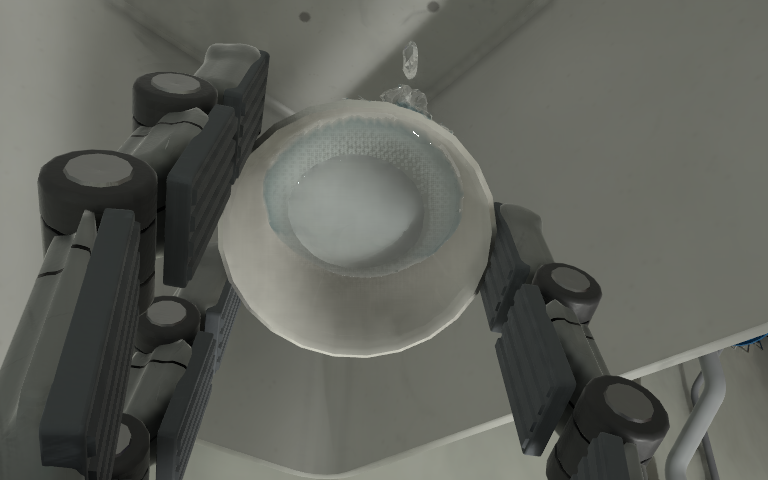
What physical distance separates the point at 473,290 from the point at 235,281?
0.06 m

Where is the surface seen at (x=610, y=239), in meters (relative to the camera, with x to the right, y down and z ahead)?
(0.127, 0.000, 0.362)

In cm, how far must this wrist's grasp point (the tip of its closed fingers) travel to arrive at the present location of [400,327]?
2.8

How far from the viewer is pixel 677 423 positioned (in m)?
1.15

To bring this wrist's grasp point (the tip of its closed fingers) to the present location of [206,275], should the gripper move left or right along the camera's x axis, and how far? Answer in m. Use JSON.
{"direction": "left", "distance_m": 0.040}

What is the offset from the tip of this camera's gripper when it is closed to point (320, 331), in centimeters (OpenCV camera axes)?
(-1.3, 2.1, 1.7)

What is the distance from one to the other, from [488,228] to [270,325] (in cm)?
6.0

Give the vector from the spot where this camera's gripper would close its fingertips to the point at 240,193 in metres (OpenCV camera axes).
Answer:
(-0.031, -0.014, 0.000)

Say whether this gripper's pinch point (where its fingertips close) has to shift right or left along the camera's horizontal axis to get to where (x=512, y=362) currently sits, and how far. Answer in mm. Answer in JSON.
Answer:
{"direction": "right", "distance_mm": 30}

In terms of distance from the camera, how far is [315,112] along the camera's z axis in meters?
0.14

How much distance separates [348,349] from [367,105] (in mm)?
64

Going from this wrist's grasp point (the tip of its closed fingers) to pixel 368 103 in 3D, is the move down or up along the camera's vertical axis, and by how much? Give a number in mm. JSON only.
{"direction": "up", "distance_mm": 34}

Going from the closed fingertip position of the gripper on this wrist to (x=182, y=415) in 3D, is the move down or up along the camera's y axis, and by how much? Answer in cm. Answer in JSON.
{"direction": "down", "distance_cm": 3.1}

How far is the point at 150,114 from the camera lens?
113 millimetres

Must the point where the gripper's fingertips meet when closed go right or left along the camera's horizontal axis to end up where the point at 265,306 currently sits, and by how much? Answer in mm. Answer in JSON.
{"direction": "left", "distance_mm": 27}

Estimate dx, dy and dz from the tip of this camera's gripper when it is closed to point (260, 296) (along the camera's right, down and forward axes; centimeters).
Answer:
(-2.8, 1.1, 1.1)

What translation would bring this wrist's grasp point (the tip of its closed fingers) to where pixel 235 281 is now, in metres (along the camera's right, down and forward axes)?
(-0.033, 0.007, 0.006)

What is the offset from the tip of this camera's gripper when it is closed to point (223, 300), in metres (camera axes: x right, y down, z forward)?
(-0.035, 0.011, 0.001)

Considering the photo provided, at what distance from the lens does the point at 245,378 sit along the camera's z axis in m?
0.47

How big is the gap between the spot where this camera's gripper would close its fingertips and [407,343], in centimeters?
3.0
